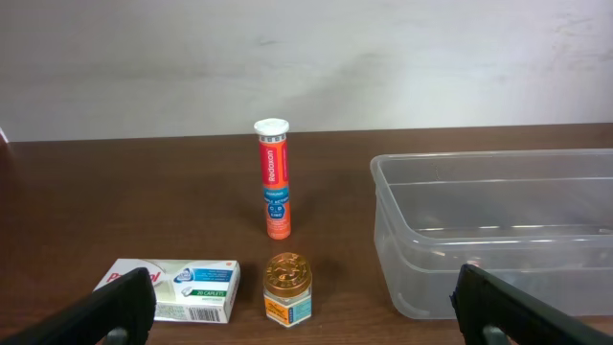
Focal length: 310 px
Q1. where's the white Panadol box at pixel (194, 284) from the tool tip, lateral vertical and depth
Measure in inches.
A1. 3.8 inches left; 5.1 inches down; 5.0 inches forward.

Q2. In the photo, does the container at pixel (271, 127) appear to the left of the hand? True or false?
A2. True.

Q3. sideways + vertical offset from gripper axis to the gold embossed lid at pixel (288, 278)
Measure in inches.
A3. 0.6 inches left; 4.3 inches down.

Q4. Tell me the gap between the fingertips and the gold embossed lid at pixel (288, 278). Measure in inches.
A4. 6.2 inches.

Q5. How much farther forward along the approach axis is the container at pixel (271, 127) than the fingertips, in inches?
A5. 8.2 inches.

